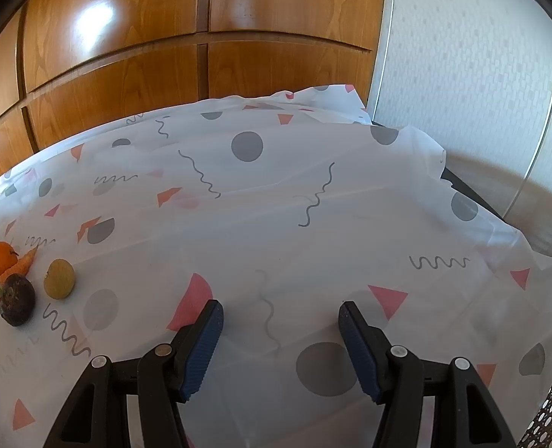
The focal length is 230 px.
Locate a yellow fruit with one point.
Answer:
[59,278]

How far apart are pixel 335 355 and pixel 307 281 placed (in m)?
0.048

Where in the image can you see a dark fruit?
(17, 299)

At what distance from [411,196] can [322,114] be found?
0.659 ft

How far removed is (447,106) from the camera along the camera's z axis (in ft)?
1.023

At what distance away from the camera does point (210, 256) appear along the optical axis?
145mm

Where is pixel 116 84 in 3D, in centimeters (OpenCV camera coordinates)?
(-28.2, -25.6, 28.7)

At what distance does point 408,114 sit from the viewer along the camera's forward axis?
407mm

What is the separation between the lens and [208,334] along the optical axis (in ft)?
0.291

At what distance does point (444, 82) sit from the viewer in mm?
293

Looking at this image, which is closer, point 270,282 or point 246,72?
point 270,282

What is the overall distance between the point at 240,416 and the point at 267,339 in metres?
0.042

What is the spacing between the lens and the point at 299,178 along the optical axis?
21.4 centimetres

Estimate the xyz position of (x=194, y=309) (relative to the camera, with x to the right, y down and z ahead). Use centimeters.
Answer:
(-4.5, 4.6, 11.6)

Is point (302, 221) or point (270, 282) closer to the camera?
point (270, 282)

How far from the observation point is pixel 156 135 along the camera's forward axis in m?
0.262

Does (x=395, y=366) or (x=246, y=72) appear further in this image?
(x=246, y=72)

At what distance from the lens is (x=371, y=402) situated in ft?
0.264

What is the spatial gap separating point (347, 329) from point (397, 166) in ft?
0.570
